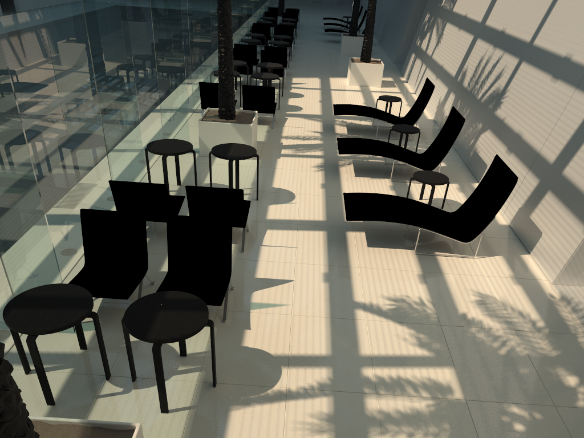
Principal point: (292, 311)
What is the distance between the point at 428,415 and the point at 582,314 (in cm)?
276

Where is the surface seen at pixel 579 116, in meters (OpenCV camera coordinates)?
(3.82, -2.59, 6.61)

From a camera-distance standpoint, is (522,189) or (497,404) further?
(522,189)

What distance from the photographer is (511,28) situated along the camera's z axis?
9407 mm

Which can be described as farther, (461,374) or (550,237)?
(550,237)

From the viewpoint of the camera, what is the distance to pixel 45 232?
435 centimetres

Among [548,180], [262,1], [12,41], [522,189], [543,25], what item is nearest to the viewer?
[12,41]

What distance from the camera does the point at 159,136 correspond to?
9216mm

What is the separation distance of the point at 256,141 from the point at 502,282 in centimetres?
600

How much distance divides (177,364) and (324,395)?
1427 mm

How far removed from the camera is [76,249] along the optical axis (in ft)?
19.9

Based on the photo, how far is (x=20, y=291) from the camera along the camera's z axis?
4731mm

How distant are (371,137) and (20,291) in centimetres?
855

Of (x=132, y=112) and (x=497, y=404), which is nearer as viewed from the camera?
(x=497, y=404)

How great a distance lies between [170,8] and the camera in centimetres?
823

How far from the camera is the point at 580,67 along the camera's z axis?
686cm

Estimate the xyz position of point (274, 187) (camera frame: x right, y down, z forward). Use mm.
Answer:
(-303, -2085, 8387)

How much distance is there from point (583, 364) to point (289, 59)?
50.3 feet

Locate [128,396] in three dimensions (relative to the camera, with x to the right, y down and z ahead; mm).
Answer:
(-1437, 746, 4357)

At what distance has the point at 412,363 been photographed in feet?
16.2

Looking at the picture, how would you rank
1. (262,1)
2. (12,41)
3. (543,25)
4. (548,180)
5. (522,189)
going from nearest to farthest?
(12,41) → (548,180) → (522,189) → (543,25) → (262,1)

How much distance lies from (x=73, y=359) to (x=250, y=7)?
17481 mm

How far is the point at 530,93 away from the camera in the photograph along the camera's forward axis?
26.4 feet
